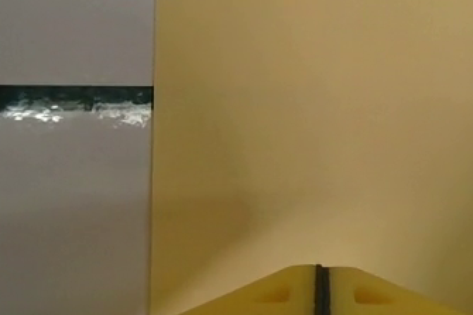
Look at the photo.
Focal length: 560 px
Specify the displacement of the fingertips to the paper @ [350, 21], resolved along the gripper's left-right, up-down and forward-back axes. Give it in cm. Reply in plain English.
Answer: Roughly 0.6 centimetres to the right, 3.3 centimetres up and 4.2 centimetres forward.
